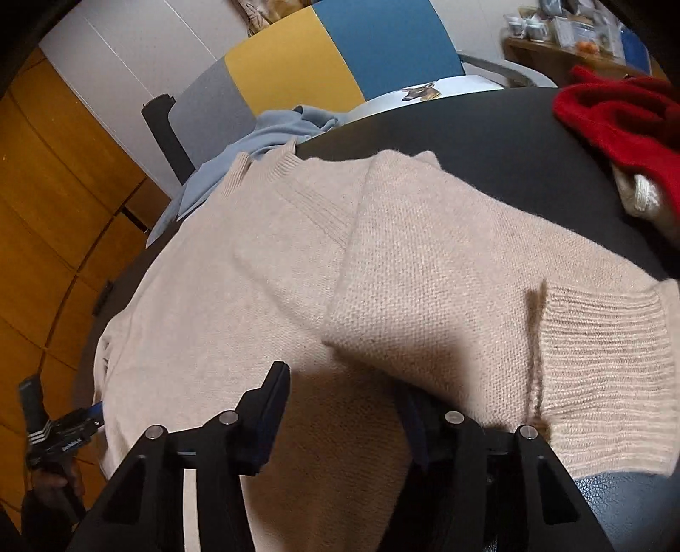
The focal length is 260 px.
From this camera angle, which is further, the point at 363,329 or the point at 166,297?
the point at 166,297

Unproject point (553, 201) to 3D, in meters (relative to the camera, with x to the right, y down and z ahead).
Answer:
(0.164, -0.074, 0.140)

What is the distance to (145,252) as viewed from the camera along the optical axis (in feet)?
1.979

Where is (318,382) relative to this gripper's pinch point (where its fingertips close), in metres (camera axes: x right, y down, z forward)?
(-0.013, 0.012, 0.016)

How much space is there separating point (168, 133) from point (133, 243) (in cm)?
59.3

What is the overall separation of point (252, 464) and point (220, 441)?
0.011 meters

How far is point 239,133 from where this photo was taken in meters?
0.819

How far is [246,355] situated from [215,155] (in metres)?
1.063

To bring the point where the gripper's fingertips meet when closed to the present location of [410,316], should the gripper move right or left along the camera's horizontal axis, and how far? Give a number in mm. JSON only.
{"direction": "right", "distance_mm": 26}

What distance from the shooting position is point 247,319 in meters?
0.197

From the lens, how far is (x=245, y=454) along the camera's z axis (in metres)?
0.065

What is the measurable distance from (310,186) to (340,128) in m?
0.207

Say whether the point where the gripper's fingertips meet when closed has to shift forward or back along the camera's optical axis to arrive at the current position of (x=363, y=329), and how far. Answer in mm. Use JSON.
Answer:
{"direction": "back", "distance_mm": 28}

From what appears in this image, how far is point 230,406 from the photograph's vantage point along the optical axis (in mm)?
161

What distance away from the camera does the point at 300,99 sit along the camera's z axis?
0.711m

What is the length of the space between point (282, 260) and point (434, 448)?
7.21 inches

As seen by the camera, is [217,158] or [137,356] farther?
[217,158]

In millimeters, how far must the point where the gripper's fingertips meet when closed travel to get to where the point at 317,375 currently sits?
25

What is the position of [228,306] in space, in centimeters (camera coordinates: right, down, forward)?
(-9.8, 0.8, 21.6)

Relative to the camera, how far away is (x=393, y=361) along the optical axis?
0.317 feet

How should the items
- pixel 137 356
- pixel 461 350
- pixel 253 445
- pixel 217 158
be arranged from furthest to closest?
pixel 217 158 → pixel 137 356 → pixel 461 350 → pixel 253 445

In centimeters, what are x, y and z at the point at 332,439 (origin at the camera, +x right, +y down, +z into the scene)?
(-0.4, 7.5, 12.4)

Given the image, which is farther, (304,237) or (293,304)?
(304,237)

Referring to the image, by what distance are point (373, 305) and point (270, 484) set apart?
0.121m

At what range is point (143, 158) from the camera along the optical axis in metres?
1.096

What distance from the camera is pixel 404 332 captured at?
95 millimetres

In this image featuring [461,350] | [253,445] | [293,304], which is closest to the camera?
[253,445]
